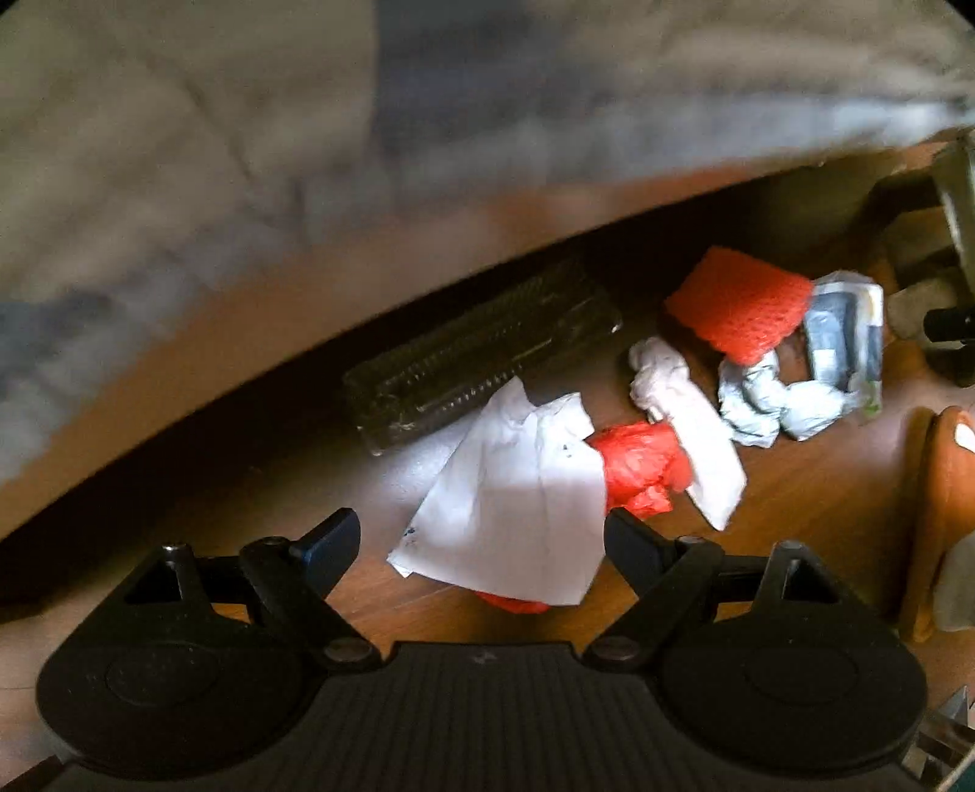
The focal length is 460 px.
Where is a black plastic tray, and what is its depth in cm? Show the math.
Position in the image: (482, 353)
Edge pixels: (352, 421), (605, 291)
Size in the image = √((605 − 352)² + (421 − 291)²) = 284 px
Actual size ≈ 19.7 cm
Distance from the camera = focal length × actual size ÷ size in the image = 460 × 19.7 ÷ 284 = 31.9 cm
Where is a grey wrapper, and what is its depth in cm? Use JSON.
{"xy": [841, 335], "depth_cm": 29.4}
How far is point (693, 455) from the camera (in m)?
0.292
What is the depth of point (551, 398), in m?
0.304
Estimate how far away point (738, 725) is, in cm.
3.9
